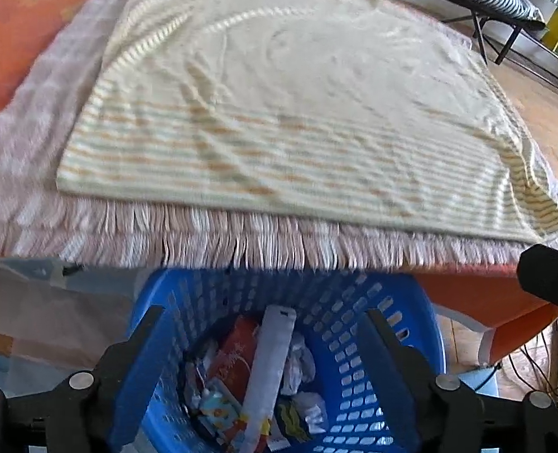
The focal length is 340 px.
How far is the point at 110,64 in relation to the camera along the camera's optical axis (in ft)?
0.836

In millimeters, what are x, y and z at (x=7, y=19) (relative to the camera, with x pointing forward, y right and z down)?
(321, -402, -313)

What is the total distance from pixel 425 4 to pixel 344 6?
5.692 feet

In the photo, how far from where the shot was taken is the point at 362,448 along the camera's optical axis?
0.262 meters

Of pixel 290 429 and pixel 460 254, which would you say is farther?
pixel 290 429

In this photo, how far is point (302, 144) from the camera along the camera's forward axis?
0.262 meters

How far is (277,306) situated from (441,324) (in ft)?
1.129

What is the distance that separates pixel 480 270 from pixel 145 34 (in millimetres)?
388

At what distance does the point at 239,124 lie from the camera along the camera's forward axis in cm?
25.7

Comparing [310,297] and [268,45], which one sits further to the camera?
[310,297]

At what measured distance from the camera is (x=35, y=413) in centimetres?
5.9

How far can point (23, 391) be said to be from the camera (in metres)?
0.354

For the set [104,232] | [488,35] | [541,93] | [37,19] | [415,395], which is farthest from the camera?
[488,35]

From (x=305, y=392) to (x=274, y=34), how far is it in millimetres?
446

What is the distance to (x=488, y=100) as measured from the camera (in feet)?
1.365

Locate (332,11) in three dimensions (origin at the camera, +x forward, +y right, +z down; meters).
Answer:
(0.427, 0.082, -0.312)

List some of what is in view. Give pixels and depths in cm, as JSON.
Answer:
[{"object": "striped blanket", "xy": [294, 107], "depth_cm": 28.1}]

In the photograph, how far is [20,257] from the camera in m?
0.175
